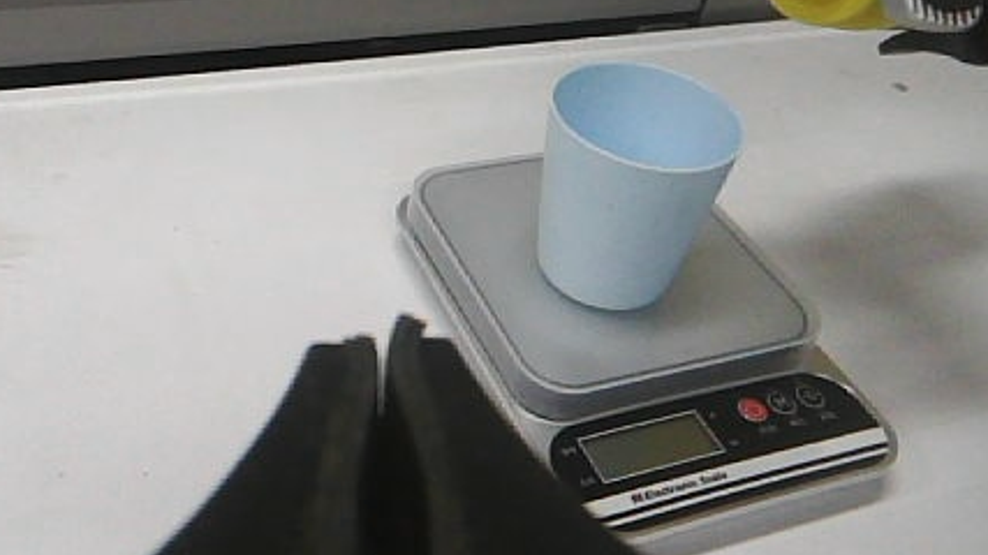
[request] Guess the length of the cup @ (639, 186).
[reply] 0.101 m
[request] To grasp the cup @ (639, 186), what opening width is needed?
[reply] 0.065 m
[request] how far is the cup @ (639, 186) from the scale @ (741, 313) in real life
[reply] 0.101 m
